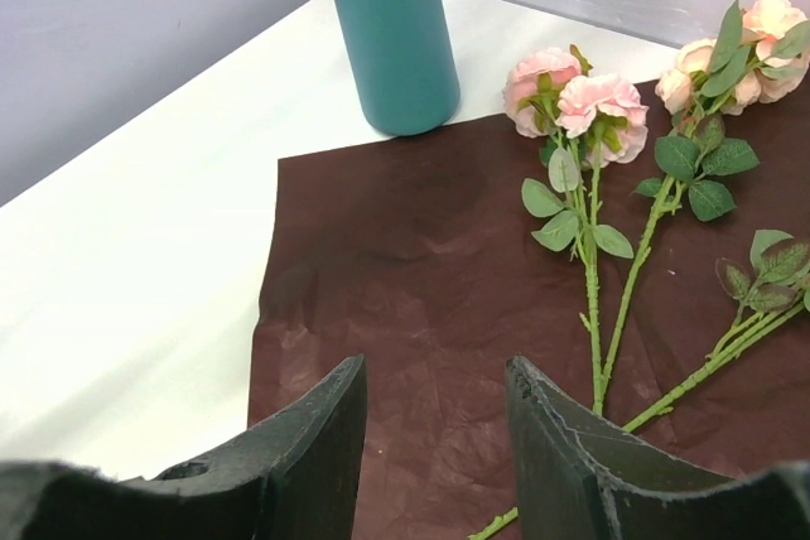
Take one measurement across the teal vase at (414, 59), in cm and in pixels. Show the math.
Physical size ≈ 9.1 cm
Endpoints: (353, 72), (452, 52)
Apparent size = sqrt((452 - 353)^2 + (72 - 52)^2) = 101 px
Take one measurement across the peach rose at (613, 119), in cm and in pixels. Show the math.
Physical size ≈ 6.8 cm
Endpoints: (558, 119), (645, 119)
Apparent size = 645 - 558 = 87 px
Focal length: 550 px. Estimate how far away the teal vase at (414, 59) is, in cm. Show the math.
Distance = focal length * physical size / apparent size = 550 * 9.1 / 101 = 49.6 cm
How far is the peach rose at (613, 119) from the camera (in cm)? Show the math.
Distance = focal length * physical size / apparent size = 550 * 6.8 / 87 = 43.0 cm
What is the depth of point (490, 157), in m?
0.493
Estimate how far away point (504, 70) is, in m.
0.568
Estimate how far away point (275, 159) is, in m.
0.547
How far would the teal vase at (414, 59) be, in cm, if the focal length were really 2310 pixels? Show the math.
Distance = focal length * physical size / apparent size = 2310 * 9.1 / 101 = 208.1 cm
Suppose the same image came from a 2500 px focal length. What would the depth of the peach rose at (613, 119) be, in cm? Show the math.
Distance = focal length * physical size / apparent size = 2500 * 6.8 / 87 = 195.4 cm
